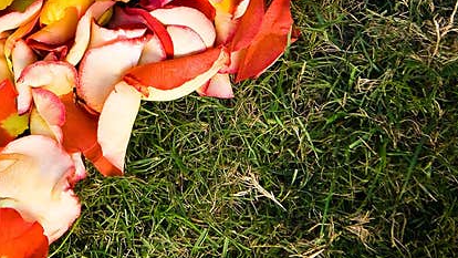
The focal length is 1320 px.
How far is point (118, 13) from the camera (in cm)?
65.4
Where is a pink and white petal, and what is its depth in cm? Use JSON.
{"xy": [38, 182], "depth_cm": 64.3}
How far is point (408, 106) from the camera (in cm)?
69.6
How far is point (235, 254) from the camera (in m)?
0.692
